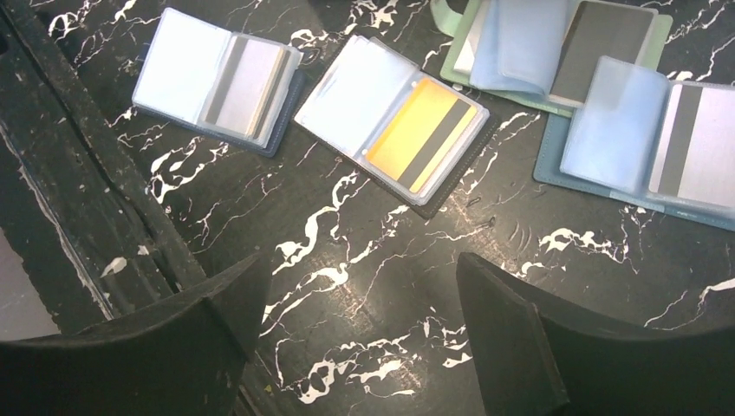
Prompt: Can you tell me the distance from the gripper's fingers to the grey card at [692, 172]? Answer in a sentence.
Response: I estimate 27.6cm.

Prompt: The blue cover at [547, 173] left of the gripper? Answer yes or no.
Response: no

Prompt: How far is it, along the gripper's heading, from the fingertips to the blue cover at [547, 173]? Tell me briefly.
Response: Something like 13.5cm.

